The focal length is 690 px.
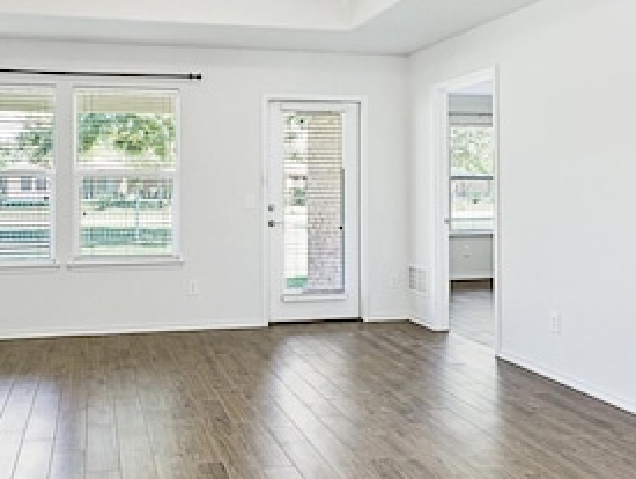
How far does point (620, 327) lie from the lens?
4.21 meters

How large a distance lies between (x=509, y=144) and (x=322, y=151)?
186 centimetres

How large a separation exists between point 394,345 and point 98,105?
3.18 metres

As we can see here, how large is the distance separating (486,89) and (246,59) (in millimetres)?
2939

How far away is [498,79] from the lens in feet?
17.2

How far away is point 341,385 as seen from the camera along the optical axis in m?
4.52

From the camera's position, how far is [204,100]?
5.93m

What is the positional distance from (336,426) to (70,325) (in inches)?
116

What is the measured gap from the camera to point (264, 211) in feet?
20.4

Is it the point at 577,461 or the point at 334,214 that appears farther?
the point at 334,214

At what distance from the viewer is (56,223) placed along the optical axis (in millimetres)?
5639

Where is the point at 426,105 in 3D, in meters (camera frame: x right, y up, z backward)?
(0.94, 1.22, -6.22)

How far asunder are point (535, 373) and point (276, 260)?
7.95 feet

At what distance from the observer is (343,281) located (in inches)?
260

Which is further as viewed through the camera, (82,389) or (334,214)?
(334,214)

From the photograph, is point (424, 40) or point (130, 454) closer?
point (130, 454)

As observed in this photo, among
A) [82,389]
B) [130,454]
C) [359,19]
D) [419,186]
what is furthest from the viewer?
[419,186]

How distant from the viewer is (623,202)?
4.15m

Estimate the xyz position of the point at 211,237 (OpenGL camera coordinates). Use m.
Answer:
(-0.97, 0.04, -6.05)

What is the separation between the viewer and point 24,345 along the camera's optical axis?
5.34 m

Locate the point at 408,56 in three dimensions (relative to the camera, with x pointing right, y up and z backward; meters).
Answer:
(0.82, 1.74, -6.51)

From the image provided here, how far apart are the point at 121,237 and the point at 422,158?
2.77m

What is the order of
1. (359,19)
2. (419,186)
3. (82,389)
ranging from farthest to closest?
(419,186)
(359,19)
(82,389)
